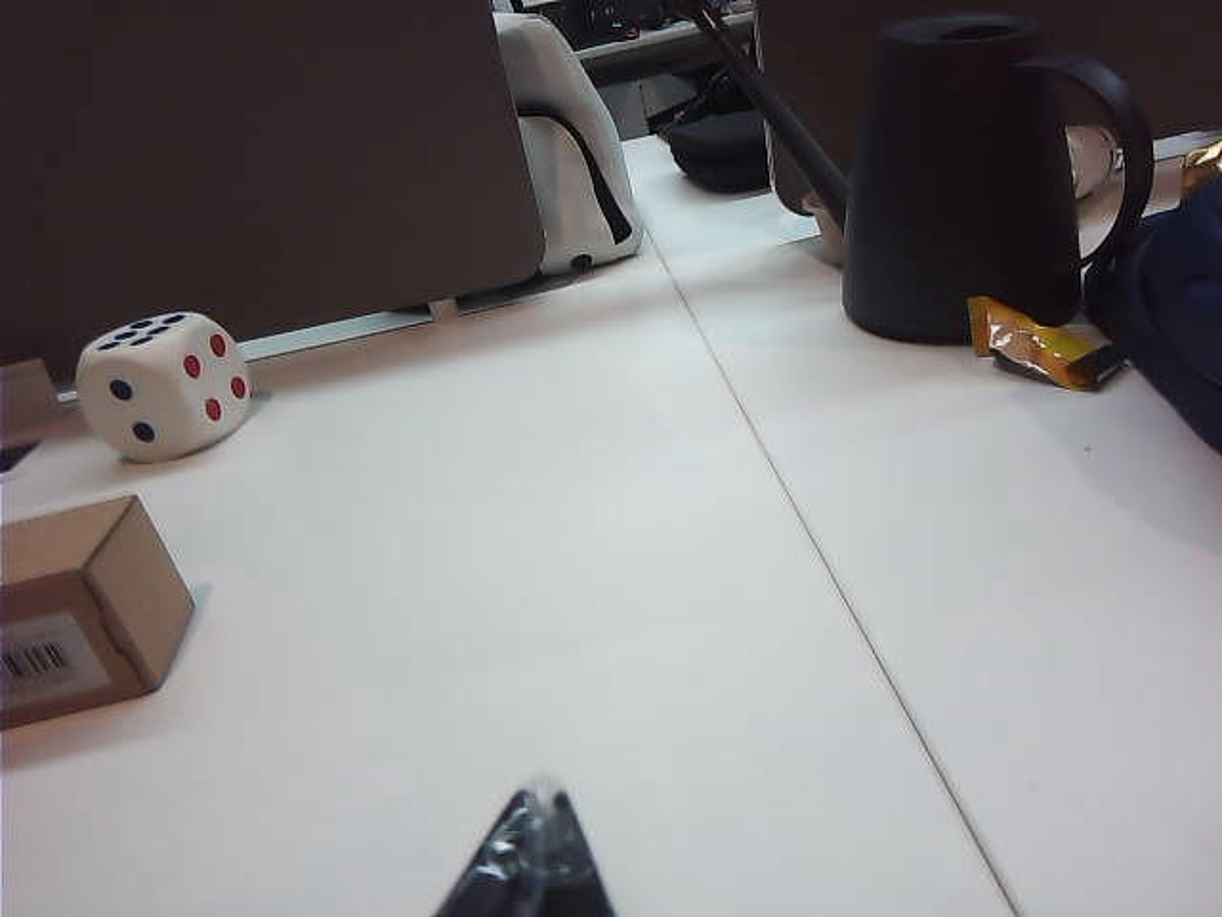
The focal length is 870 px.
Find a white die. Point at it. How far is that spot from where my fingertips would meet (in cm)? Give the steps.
Where the fingertips would meet: pixel (540, 794), depth ~ 9.6 cm
White die: pixel (165, 383), depth ~ 57.3 cm
Forward = object depth - fingertip depth = 57.3 - 9.6 = 47.7 cm
Right of the fingertips ~ -29.1 cm
Down from the fingertips ~ -8.5 cm
Total distance = sqrt(forward**2 + right**2 + down**2) = sqrt(47.7**2 + (-29.1)**2 + (-8.5)**2) = 56.5 cm
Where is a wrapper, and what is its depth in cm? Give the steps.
Location: (1041, 342)
Edges: (1033, 379), (1048, 328)
Size in pixels = sqrt((1048 - 1033)**2 + (379 - 328)**2) = 53 px
Physical size ~ 3.0 cm
Distance = focal length * physical size / size in pixels = 870 * 3.0 / 53 = 49.2 cm
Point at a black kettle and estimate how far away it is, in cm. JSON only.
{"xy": [974, 172], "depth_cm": 47.8}
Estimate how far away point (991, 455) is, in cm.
41.5
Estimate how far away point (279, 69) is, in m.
0.644
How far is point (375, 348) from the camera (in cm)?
73.4
